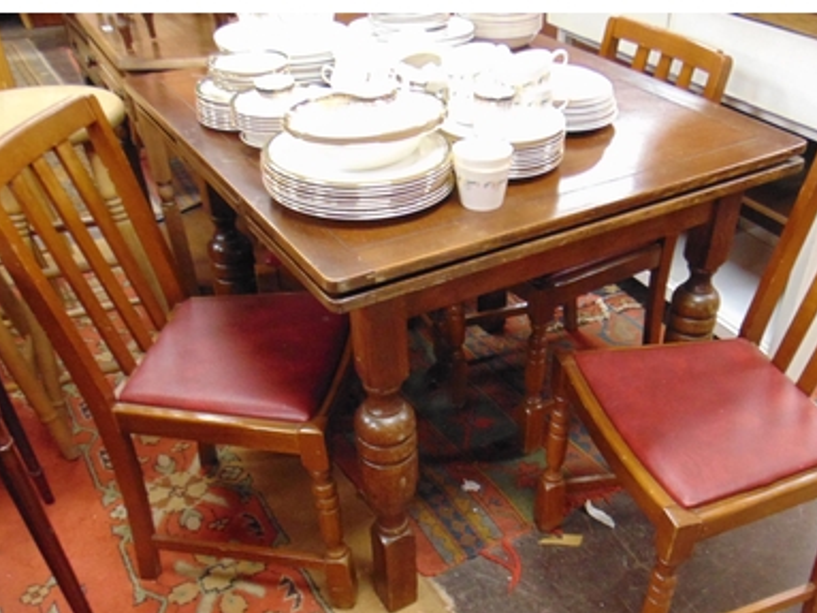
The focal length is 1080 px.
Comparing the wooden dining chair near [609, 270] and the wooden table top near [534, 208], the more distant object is the wooden dining chair.
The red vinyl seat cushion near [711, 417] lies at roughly 5.3 ft from the camera.
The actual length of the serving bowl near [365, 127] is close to 0.7 ft.
